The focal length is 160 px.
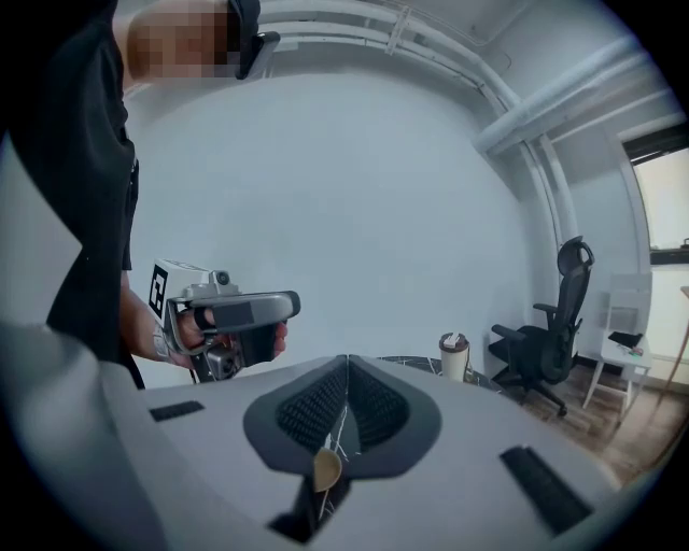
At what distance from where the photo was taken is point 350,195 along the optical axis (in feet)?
2.527

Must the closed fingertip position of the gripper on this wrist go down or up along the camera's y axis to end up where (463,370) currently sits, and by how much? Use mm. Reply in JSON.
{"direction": "down", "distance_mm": 249}

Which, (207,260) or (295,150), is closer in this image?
(207,260)

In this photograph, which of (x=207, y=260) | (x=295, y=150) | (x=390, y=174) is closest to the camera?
(x=207, y=260)

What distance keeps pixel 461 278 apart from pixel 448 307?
0.681 ft

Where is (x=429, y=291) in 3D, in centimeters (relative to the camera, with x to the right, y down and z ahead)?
(46.2, 8.4, 85.3)

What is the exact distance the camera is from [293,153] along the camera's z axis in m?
0.713

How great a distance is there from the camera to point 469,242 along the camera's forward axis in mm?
921

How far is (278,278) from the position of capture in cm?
70.1

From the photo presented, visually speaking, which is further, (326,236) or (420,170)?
(420,170)

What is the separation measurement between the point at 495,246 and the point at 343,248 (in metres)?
1.180

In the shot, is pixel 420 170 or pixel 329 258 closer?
pixel 329 258

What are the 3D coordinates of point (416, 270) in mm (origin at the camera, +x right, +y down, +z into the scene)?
(375, -30, 837)

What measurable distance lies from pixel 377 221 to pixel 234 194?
2.416ft

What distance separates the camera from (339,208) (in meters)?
0.760

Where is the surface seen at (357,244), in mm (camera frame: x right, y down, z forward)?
(54, -152, 775)

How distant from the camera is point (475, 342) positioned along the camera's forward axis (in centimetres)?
93.2

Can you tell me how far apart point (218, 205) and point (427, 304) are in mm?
1224

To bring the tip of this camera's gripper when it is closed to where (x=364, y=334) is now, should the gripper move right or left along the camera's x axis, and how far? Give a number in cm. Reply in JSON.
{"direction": "right", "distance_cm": 9.4}

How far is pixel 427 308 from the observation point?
0.850 metres

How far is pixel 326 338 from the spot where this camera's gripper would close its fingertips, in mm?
683

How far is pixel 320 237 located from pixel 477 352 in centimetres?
132.9

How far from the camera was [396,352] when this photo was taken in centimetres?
80.8

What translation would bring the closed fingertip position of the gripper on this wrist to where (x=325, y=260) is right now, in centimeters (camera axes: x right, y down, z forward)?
(-9.1, -12.3, 63.8)

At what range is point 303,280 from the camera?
0.723 meters

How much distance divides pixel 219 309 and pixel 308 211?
27.08 inches

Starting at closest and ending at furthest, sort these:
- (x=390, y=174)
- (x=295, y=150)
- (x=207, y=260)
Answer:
1. (x=207, y=260)
2. (x=295, y=150)
3. (x=390, y=174)
